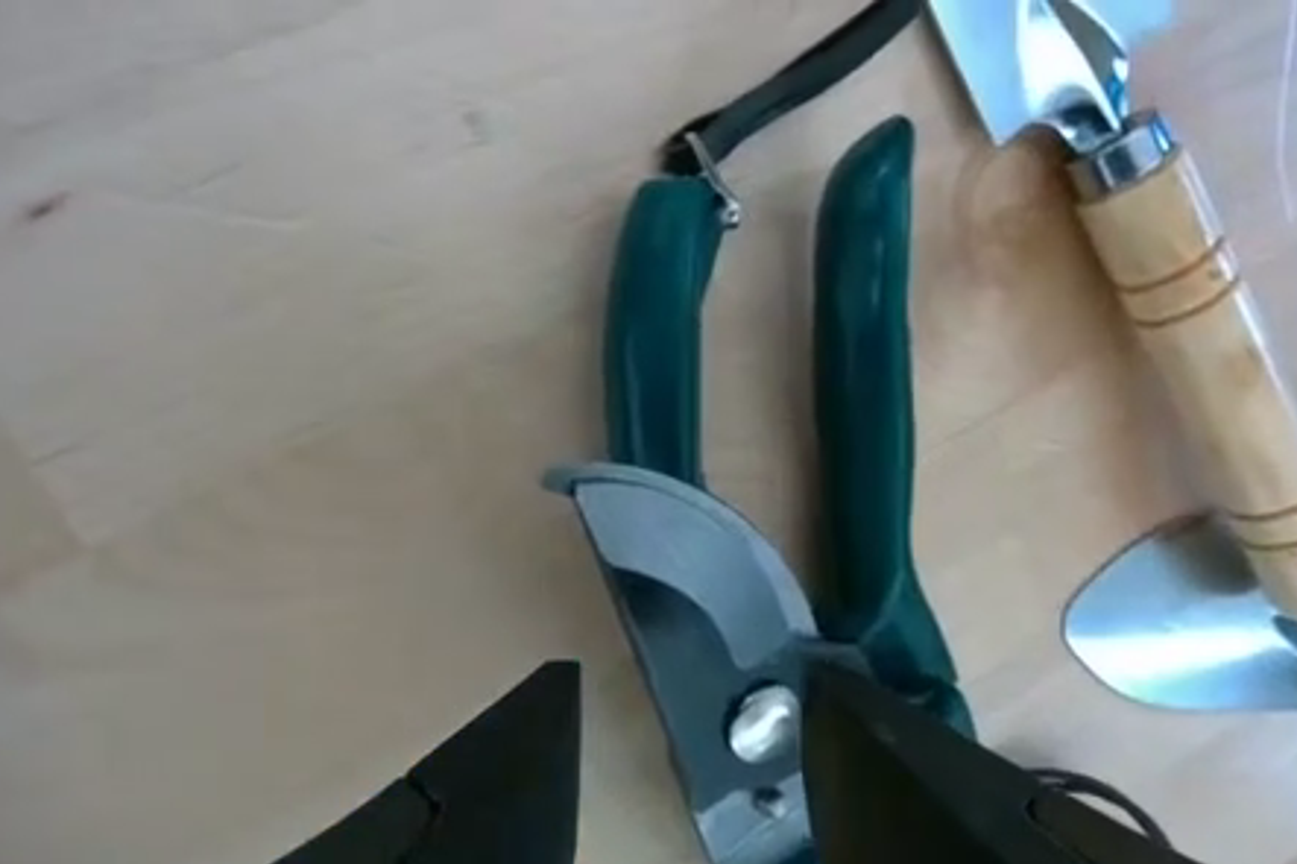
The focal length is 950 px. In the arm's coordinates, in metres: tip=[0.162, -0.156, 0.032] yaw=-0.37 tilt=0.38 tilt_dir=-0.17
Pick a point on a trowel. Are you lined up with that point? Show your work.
Trowel: pixel (1248, 440)
Spot straight below the gripper: (559, 582)
Error right in the picture: about 0.130 m
Error up in the picture: about 0.017 m
Picture right, in the arm's axes = (cos(yaw), sin(yaw)) = (cos(-0.37), sin(-0.37)) = (0.932, -0.362)
Picture up, in the arm's axes = (-sin(yaw), cos(yaw)) = (0.362, 0.932)
Move = error right * picture right + error up * picture up = 0.130 * (0.932, -0.362) + 0.017 * (0.362, 0.932) = (0.127, -0.031) m
New position = tip + move = (0.162, -0.156) + (0.127, -0.031) = (0.289, -0.187) m
Length of the move = sqrt(0.127^2 + (-0.031)^2) = 0.131 m
Lined up (within 0.02 m)? 0.131 >= 0.02, so no
